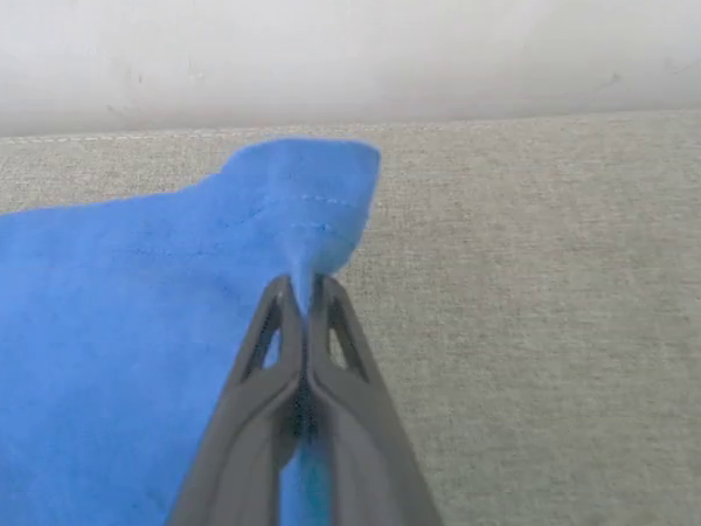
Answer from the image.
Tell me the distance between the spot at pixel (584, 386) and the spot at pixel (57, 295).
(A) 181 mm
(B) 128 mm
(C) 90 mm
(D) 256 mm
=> (A) 181 mm
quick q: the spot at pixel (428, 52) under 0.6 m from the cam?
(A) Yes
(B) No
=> (A) Yes
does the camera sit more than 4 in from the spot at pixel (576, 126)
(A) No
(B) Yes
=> (B) Yes
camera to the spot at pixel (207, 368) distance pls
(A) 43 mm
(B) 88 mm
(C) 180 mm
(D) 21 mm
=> (C) 180 mm
